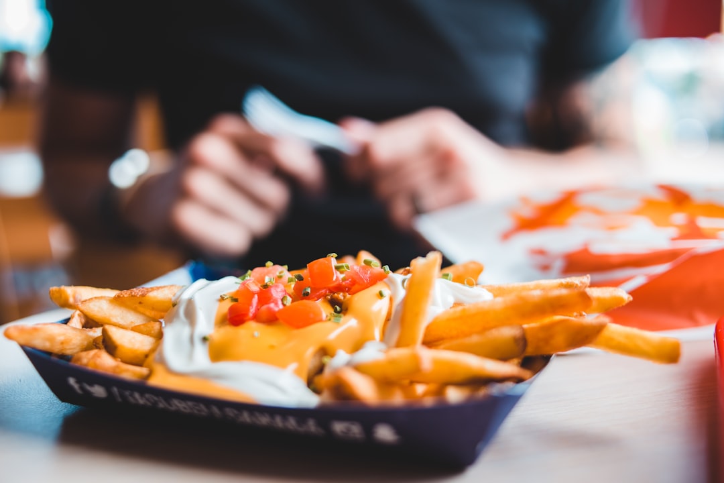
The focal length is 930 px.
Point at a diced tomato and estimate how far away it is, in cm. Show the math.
Position in the image: (301, 313)
Opposite edges: (277, 316), (324, 312)
Apparent span = √((324 - 277)² + (316 - 312)²) = 47 px
Physical span ≈ 1.7 cm
Depth = focal length × physical span / apparent span = 930 × 1.7 / 47 = 33.6 cm
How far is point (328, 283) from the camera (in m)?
0.35
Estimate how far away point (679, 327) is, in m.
0.40
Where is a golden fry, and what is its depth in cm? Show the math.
Position in the image: (505, 312)
Opposite edges: (426, 330), (588, 295)
Apparent span = √((588 - 426)² + (330 - 295)²) = 166 px
Physical span ≈ 5.8 cm
Depth = focal length × physical span / apparent span = 930 × 5.8 / 166 = 32.5 cm
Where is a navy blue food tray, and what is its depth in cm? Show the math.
Position in the image: (316, 422)
Opposite edges: (41, 376), (493, 434)
Apparent span = √((493 - 41)² + (434 - 376)²) = 456 px
Physical span ≈ 14.4 cm
Depth = focal length × physical span / apparent span = 930 × 14.4 / 456 = 29.4 cm
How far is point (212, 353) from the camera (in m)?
0.32
